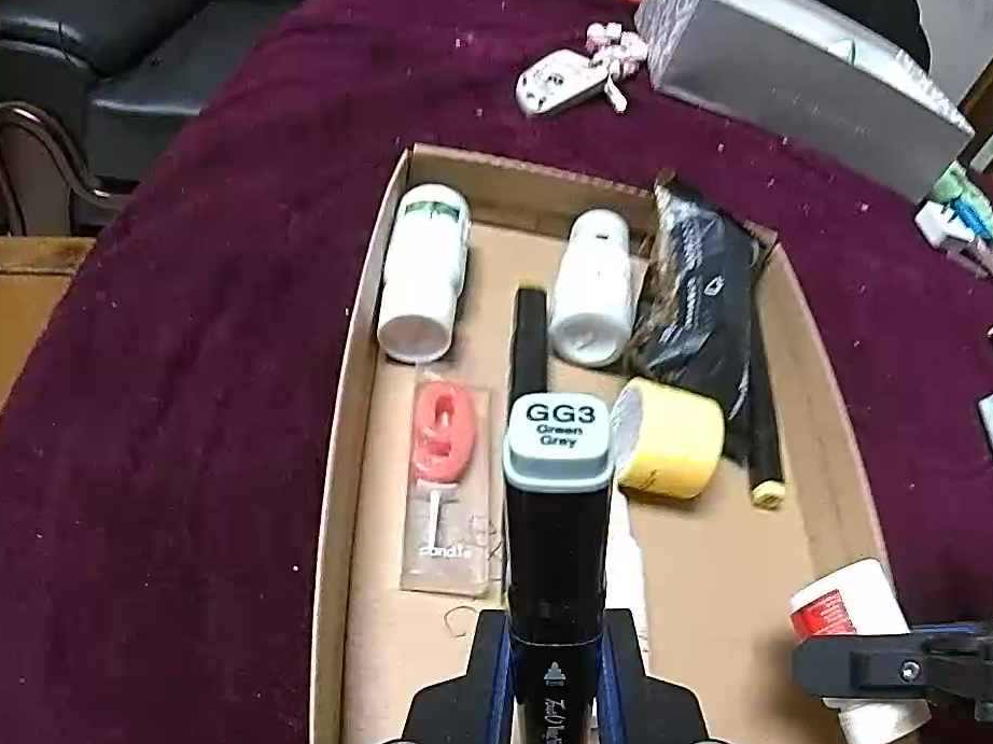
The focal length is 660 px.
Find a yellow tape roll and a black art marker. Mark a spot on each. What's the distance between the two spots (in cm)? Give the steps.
Yellow tape roll: at (666, 434), depth: about 22.7 cm
Black art marker: at (558, 463), depth: about 7.8 cm
Gap across the image: about 4.2 cm
Depth gap = 22.7 - 7.8 = 14.9 cm
Distance = sqrt(gap across the image^2 + depth gap^2) = sqrt(4.2^2 + 14.9^2) = 15.5 cm
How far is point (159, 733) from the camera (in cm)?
16.1
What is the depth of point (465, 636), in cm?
20.9
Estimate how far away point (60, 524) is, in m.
0.175
